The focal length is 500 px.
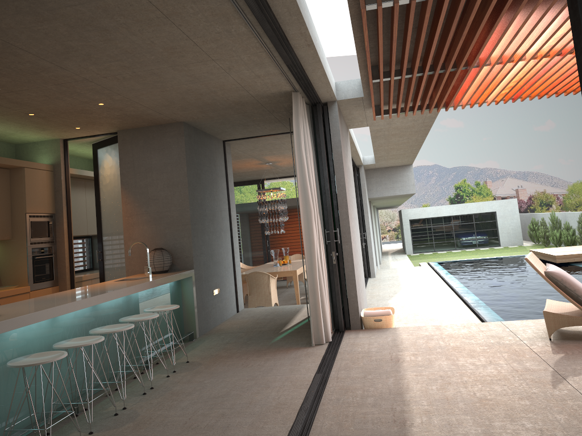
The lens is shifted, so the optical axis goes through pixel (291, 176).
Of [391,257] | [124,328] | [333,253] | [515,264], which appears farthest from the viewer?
[391,257]

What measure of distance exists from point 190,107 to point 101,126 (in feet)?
4.72

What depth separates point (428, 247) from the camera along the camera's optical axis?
30812mm

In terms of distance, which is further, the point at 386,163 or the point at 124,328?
the point at 386,163

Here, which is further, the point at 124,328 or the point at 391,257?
the point at 391,257

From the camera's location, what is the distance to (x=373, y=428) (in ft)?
10.8

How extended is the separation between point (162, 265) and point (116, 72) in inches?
112

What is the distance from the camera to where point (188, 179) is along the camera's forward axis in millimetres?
6990

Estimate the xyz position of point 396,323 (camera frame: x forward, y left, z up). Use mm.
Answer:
(7941, -1676, -2333)

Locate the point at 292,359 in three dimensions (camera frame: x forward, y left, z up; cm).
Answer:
(516, -2, -188)

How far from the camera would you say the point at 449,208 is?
30660mm

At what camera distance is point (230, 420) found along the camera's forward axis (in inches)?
143

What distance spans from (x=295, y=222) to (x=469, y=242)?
15.4m

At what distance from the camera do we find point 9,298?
6.21 meters

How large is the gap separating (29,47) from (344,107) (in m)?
4.19

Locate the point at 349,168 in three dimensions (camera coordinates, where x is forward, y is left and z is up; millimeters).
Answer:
(7714, -895, 108)

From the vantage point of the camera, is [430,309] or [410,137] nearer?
[430,309]

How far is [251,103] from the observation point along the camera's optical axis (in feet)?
20.9

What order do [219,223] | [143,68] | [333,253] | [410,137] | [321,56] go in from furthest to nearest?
[410,137] > [219,223] > [333,253] > [321,56] > [143,68]

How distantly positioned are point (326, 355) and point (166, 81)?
129 inches

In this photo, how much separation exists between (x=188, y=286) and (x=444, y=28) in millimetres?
4547

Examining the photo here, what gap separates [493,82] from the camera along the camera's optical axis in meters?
6.02

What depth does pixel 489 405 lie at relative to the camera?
3.52 meters
